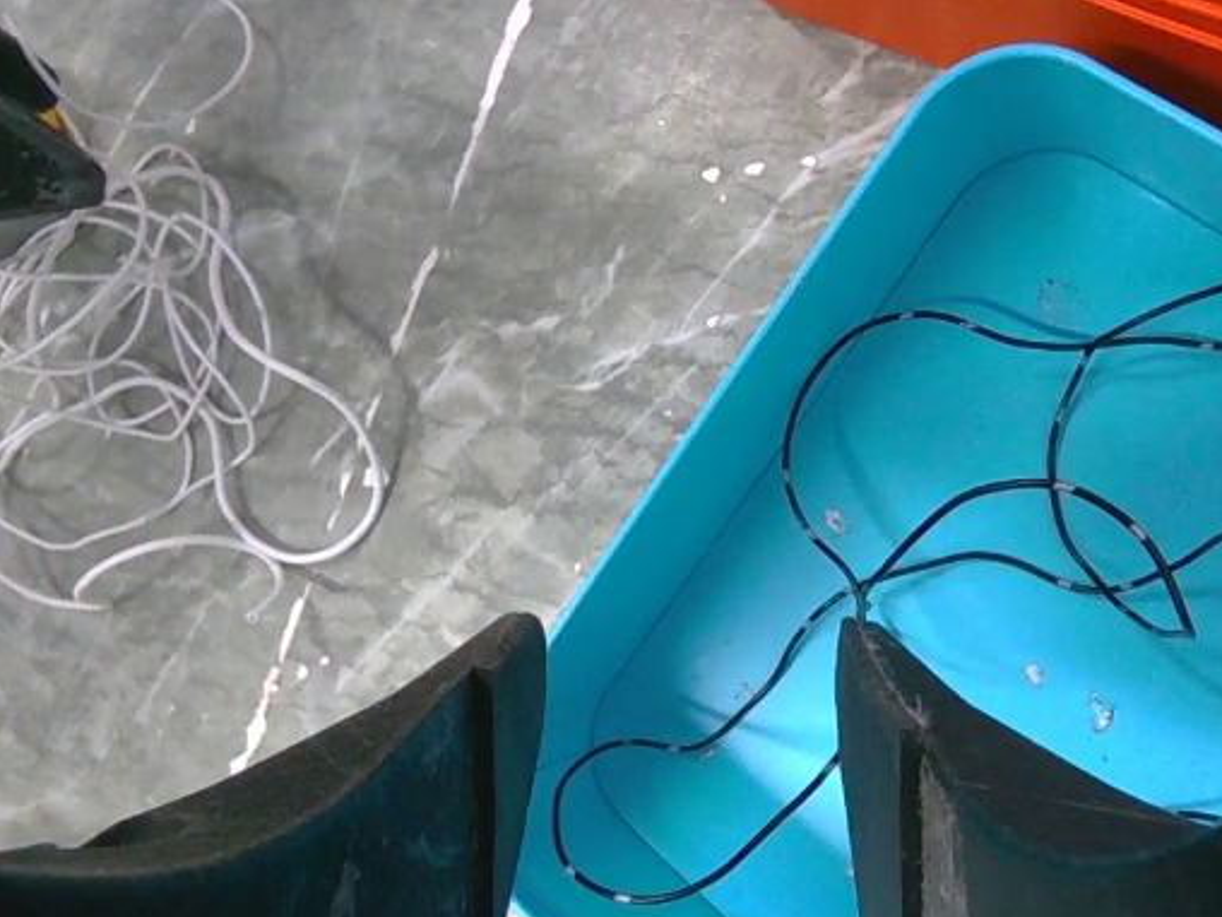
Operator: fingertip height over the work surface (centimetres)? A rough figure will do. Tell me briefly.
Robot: The tips are 9 cm up.
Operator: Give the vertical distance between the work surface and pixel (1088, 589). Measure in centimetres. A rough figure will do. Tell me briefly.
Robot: It's 0 cm up.
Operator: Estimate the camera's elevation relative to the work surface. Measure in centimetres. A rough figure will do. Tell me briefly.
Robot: It's 23 cm up.
